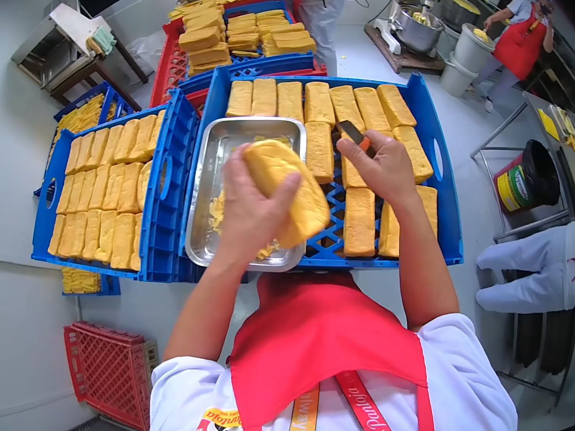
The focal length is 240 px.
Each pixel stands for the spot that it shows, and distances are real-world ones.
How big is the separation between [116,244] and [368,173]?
0.56 m

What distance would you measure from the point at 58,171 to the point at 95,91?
133.6cm

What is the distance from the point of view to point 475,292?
1.27 m

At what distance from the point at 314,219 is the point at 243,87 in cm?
45.0

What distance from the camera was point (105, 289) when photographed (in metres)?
1.18

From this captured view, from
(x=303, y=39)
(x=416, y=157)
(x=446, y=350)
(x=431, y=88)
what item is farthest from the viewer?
(x=431, y=88)

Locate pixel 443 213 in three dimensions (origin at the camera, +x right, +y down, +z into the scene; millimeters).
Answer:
(334, -9, 433)

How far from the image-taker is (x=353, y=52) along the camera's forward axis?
1.77 m

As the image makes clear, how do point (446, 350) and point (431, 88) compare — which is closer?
point (446, 350)

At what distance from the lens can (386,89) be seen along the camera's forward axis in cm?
53.2

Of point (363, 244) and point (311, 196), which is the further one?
point (363, 244)

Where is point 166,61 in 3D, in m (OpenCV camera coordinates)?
(-0.559, -0.752, 0.865)

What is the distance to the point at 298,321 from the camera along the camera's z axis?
307 millimetres

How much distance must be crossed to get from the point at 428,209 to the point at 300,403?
1.455 ft

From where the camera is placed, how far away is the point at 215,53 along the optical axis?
66.5cm

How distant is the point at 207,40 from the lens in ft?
1.98

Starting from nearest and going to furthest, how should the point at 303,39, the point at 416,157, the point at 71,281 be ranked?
the point at 416,157 → the point at 303,39 → the point at 71,281

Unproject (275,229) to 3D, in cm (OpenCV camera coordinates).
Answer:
(-1.4, 1.6, 28.1)

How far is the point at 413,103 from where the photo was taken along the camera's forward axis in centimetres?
55.0

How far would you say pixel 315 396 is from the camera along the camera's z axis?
0.19m

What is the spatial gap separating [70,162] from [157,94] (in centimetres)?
43.6

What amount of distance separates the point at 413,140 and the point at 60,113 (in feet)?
7.64

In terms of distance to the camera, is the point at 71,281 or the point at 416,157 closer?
the point at 416,157
